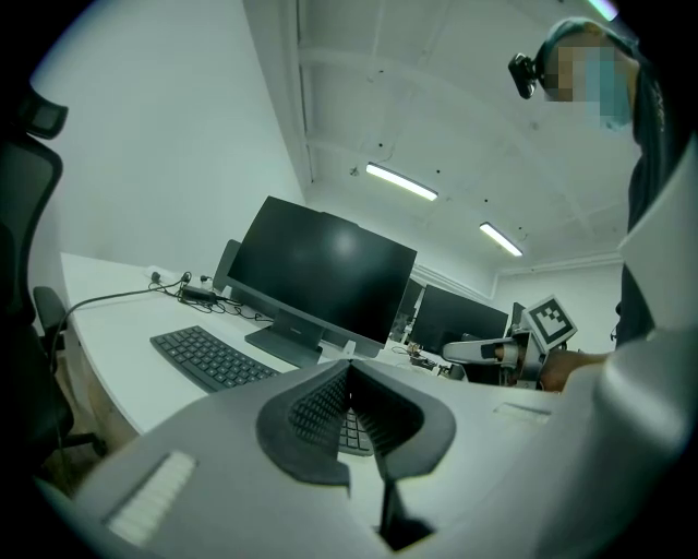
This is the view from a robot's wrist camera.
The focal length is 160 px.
what is the distance from camera to pixel (332, 145) minus the distance to pixel (384, 387)
=> approximately 2.39 m
From this vantage point, how far off is pixel (344, 206)?
=> approximately 3.45 m
which of pixel (302, 154) and pixel (233, 361) does the camera see from farther away
=> pixel (302, 154)
Pixel (353, 264) — depth?
=> approximately 0.48 m
Quick one: depth of pixel (384, 174)?
=> approximately 2.22 m
